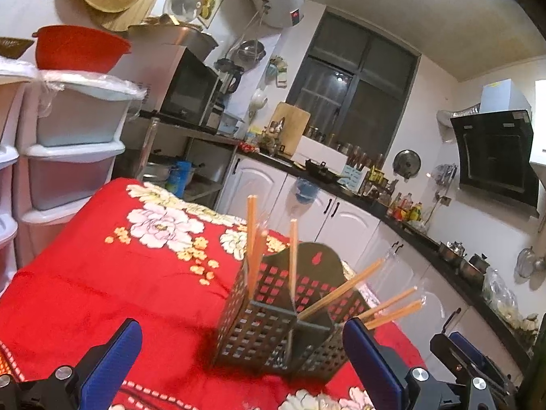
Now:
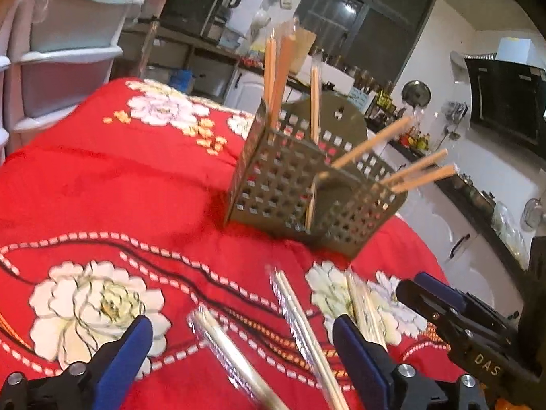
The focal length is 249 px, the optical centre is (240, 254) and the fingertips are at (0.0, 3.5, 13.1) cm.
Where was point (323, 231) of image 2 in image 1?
[299, 366]
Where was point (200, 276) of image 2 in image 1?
out of view
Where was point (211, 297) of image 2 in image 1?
out of view
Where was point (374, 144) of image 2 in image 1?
[346, 289]
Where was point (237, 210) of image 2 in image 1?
[222, 355]
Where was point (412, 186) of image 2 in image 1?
[385, 320]
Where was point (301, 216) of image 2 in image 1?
[278, 357]
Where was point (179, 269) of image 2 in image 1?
out of view
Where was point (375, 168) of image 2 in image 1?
[347, 307]
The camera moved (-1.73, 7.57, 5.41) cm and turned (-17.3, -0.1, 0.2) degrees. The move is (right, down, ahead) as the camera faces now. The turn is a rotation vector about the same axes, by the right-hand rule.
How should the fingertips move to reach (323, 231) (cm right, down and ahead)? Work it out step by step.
Same point in image 1: (299, 366)
Lens distortion: too large to triangulate
Estimated depth ≈ 26.5 cm
Right of the camera ≈ 9.2 cm
Down from the camera ≈ -2.6 cm
Offset = (right, down, depth) - fingertips = (9.2, -2.6, 26.5) - (0.0, 3.5, 13.1) = (9.2, -6.1, 13.4) cm
Between the fingers? no
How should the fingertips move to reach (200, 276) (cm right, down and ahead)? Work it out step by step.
Same point in image 1: out of view, so can't triangulate
Estimated depth ≈ 18.9 cm
Right of the camera = (x - centre x) × depth / focal length = (200 - 240) × 18.9 / 249 = -3.0 cm
Down from the camera = (y - centre y) × depth / focal length = (276 - 254) × 18.9 / 249 = 1.7 cm
Offset = (right, down, depth) - fingertips = (-3.0, 1.7, 18.9) - (0.0, 3.5, 13.1) = (-3.0, -1.8, 5.8) cm
Between the fingers? no
